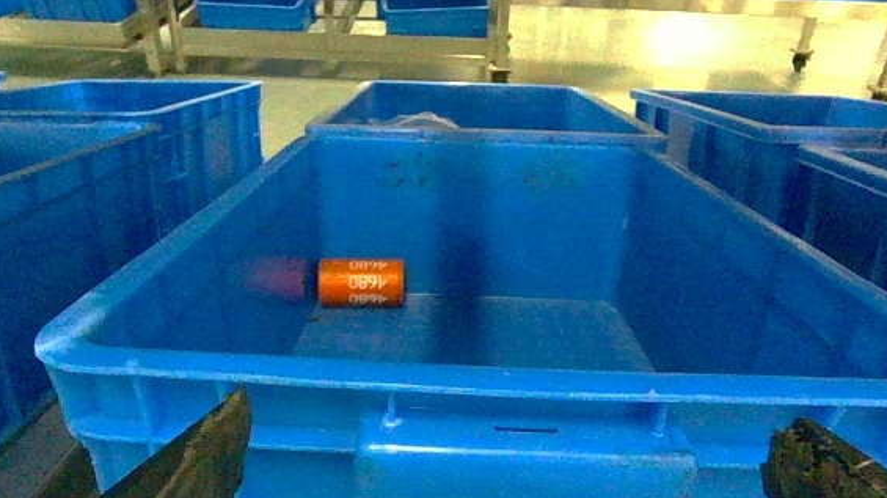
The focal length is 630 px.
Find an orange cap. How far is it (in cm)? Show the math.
Pixel: (347, 281)
Endpoints: (319, 283), (404, 283)
Apparent span = 404 - 319 = 85 px
Real span ~ 7.8 cm
Distance = focal length * real span / apparent span = 630 * 7.8 / 85 = 57.8 cm
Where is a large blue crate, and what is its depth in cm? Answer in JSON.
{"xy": [602, 344], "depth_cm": 55.5}
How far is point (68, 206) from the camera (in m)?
0.47
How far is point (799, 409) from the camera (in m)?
0.20
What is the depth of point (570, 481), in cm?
18.9
